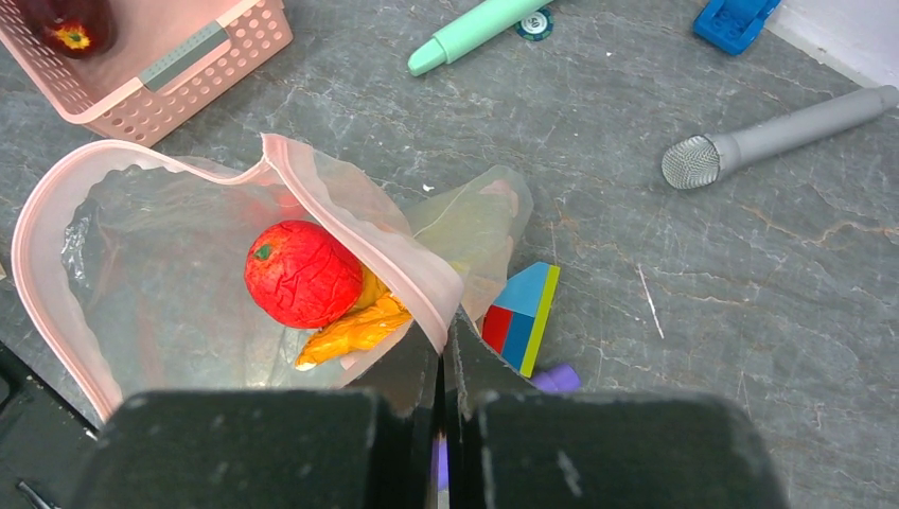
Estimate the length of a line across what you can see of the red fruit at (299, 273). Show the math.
Physical size ≈ 6.6 cm
Edges: (258, 237), (344, 313)
Apparent size = sqrt((344 - 258)^2 + (313 - 237)^2) = 115 px
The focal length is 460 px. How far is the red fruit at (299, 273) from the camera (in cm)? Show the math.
Distance = focal length * physical size / apparent size = 460 * 6.6 / 115 = 26.4 cm
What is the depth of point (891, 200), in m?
0.43
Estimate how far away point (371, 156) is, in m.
0.44
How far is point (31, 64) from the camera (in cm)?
37.3
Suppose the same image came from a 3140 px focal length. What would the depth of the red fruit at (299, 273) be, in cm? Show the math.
Distance = focal length * physical size / apparent size = 3140 * 6.6 / 115 = 180.2 cm
